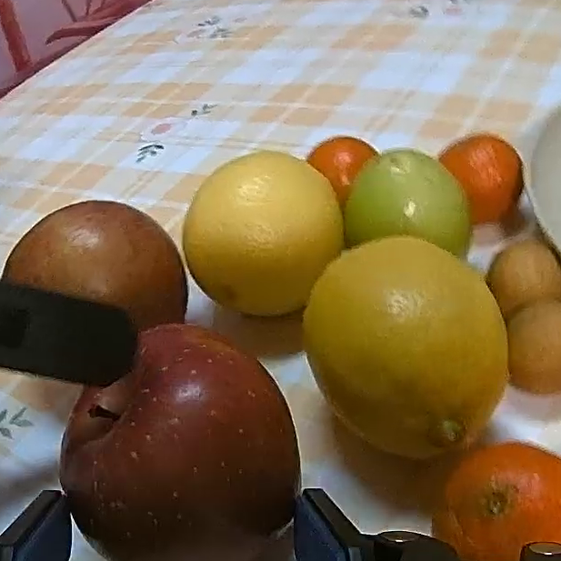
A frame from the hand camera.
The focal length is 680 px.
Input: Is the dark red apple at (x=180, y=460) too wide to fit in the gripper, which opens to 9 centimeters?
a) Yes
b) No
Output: b) No
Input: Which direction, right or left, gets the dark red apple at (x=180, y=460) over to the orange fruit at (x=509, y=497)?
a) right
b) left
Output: a) right
